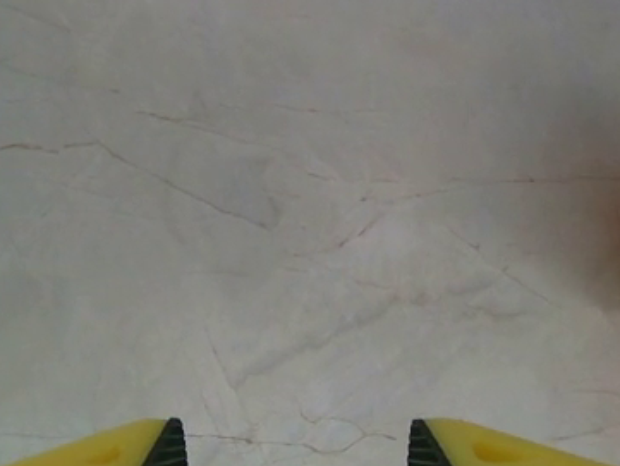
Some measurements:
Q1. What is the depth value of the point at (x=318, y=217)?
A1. 23.1 centimeters.

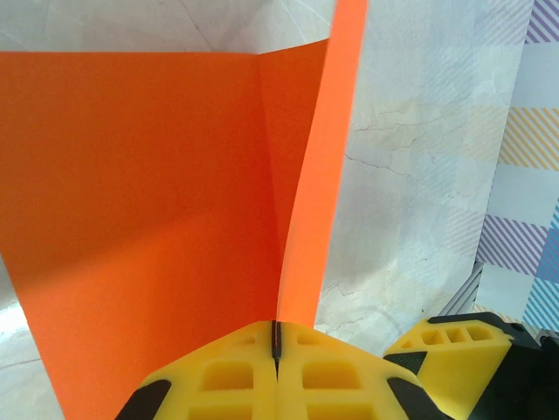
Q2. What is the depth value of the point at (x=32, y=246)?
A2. 9.3 centimeters.

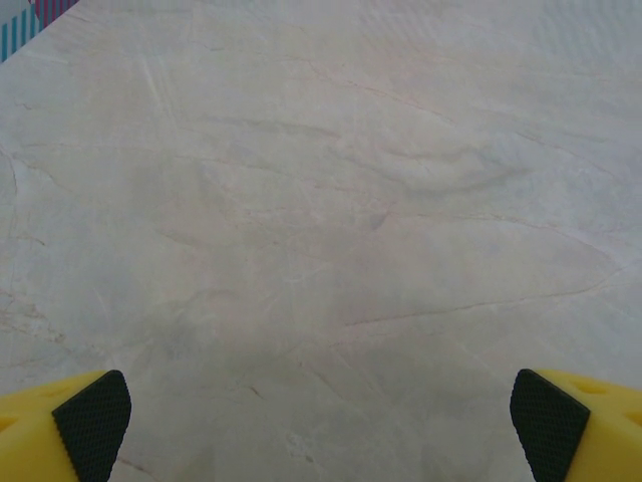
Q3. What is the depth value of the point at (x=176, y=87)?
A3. 23.8 centimeters.

